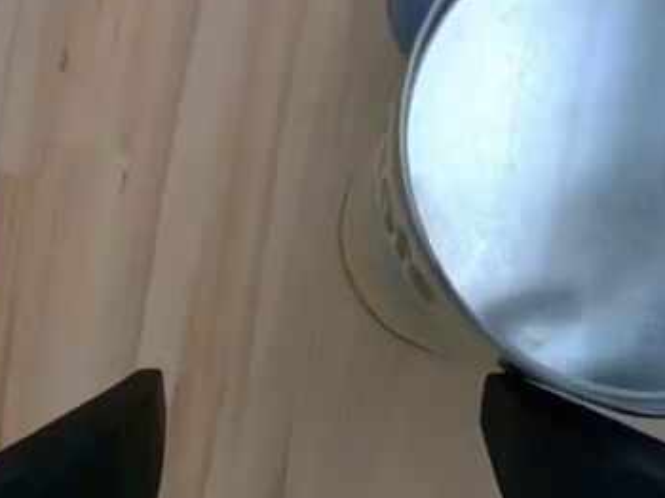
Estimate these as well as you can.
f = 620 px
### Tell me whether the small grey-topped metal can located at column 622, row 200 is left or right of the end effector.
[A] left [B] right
B

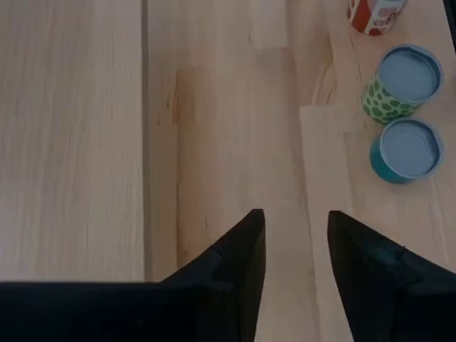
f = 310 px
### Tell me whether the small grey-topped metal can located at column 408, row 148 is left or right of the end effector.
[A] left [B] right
B

